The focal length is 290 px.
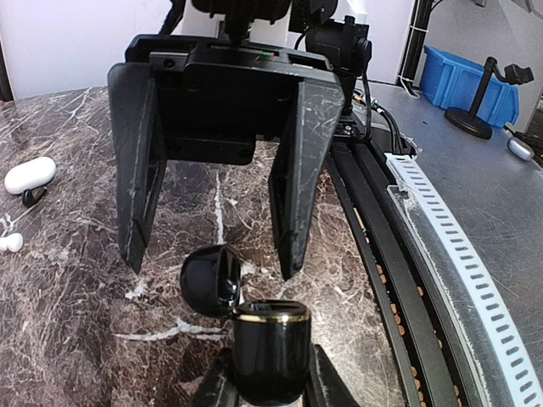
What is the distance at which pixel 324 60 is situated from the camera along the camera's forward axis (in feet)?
0.42

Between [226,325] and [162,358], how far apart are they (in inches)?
1.82

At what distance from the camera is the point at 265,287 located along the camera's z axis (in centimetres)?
19.8

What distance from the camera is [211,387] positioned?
6.5cm

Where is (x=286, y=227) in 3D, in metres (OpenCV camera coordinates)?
(0.008, 0.008, 0.103)

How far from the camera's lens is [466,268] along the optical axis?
214 millimetres

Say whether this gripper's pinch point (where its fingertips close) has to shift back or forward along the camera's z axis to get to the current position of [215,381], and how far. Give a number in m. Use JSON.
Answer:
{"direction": "back", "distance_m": 0.024}

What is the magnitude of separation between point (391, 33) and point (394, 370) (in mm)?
658

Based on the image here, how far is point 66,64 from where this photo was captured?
0.51 meters

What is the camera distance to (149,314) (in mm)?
174

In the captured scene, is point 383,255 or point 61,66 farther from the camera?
point 61,66

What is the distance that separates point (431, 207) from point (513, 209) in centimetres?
15.4

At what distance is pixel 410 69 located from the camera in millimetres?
579

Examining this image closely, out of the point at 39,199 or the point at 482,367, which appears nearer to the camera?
the point at 482,367

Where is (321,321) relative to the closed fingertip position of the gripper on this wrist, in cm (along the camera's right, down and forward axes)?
(3.6, 2.4, 8.8)

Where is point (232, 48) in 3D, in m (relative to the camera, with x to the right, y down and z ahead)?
(-0.014, -0.070, 0.117)

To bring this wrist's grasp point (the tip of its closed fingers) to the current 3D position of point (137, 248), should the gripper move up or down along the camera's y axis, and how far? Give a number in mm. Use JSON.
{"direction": "up", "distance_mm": 38}

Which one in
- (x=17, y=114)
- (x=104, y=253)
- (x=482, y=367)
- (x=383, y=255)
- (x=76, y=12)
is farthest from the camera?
(x=76, y=12)

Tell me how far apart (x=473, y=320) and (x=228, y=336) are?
187 mm

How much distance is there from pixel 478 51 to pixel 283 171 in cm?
102.8

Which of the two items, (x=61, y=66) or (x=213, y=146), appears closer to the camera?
(x=213, y=146)

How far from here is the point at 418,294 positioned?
7.80 inches

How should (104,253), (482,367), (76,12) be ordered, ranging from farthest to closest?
(76,12)
(104,253)
(482,367)

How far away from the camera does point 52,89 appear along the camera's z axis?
547 millimetres

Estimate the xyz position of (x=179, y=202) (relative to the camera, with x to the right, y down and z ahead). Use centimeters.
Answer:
(-7.7, -0.2, 25.8)

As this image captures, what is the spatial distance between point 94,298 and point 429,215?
0.31 metres

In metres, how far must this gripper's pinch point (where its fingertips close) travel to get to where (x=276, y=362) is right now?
0.03
